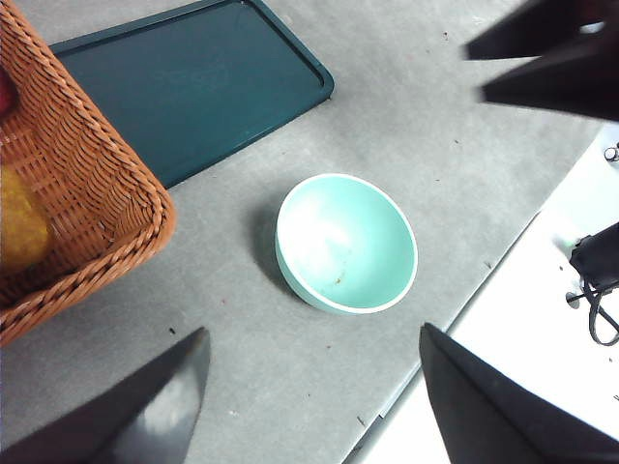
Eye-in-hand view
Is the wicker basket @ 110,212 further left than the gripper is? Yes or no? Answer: Yes.
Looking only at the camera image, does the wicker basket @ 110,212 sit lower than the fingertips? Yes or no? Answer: No.
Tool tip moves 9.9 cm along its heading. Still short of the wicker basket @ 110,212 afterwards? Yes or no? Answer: Yes.
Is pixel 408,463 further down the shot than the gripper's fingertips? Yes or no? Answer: Yes.
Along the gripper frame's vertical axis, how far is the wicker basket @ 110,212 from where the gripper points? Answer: Down by 2.7 cm.
